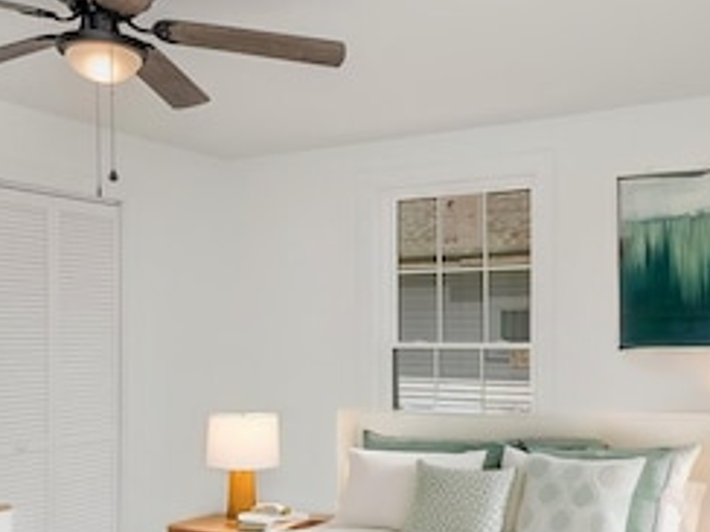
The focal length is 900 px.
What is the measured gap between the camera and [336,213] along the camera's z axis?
5117 mm

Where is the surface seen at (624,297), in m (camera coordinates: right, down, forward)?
(1.28, 0.16, 4.20)

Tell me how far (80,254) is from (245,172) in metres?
1.22

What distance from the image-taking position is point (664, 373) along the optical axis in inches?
161

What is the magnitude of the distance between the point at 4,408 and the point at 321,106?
6.64 ft

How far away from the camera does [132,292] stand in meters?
4.84

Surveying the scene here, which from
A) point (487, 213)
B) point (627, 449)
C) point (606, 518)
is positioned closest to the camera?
point (606, 518)

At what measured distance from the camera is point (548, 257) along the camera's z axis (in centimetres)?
444

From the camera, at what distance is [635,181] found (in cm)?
423

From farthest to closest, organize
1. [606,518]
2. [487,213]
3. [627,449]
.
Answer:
[487,213], [627,449], [606,518]

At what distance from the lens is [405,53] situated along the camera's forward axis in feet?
11.8

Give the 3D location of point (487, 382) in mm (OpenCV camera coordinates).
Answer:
(698, 616, 4633)

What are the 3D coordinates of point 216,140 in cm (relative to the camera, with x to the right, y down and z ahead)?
(-73, -66, 499)

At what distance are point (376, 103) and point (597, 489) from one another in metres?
2.02

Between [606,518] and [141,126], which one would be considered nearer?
[606,518]

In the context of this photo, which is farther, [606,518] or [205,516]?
[205,516]

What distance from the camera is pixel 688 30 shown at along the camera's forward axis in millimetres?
3304

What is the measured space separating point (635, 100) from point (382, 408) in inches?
79.7

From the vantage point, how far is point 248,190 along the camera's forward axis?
5445 millimetres

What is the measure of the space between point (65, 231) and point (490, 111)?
2163mm

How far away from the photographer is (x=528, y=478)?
140 inches

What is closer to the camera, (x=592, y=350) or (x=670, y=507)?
(x=670, y=507)

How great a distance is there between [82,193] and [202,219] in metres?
0.81
